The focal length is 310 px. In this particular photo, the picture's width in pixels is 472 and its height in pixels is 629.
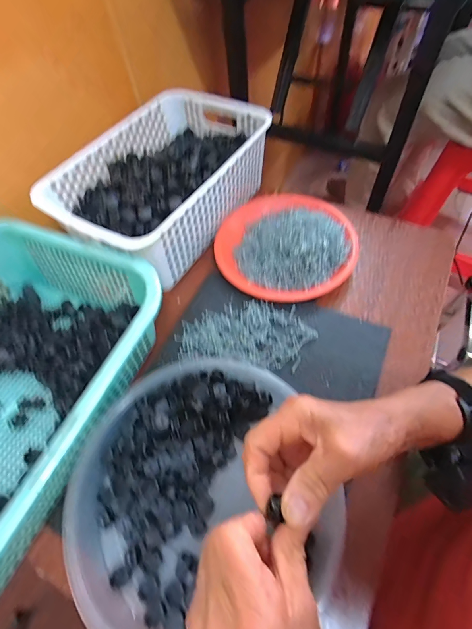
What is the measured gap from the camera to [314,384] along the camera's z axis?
353 millimetres

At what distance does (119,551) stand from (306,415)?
21.4 centimetres

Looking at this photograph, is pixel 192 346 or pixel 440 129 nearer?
pixel 192 346

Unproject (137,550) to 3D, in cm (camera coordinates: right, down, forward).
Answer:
(-8.5, 20.5, 27.3)

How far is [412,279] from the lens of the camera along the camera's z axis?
431 millimetres

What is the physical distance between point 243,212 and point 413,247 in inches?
10.08

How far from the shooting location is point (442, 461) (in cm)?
27.5

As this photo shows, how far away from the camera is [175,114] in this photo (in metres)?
0.529

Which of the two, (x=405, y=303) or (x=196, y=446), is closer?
(x=196, y=446)

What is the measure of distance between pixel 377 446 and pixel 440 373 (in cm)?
12.7

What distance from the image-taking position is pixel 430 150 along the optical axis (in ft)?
2.860

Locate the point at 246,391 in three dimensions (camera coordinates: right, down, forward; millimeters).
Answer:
(11, 79, 325)

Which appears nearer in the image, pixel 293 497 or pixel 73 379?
pixel 293 497

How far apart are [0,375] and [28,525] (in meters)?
0.189

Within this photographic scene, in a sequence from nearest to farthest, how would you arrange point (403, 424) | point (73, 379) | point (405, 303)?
1. point (403, 424)
2. point (73, 379)
3. point (405, 303)

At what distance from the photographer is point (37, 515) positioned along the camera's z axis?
0.931 ft

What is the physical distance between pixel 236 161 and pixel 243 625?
453 millimetres

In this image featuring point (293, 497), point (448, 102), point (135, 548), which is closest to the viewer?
point (293, 497)

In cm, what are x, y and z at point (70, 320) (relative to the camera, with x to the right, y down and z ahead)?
(-22.2, 0.8, 42.2)

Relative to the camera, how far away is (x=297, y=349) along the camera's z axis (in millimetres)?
374

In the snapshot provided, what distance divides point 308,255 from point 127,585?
0.382 meters

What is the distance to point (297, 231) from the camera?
0.411 m

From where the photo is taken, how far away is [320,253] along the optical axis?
1.355 feet
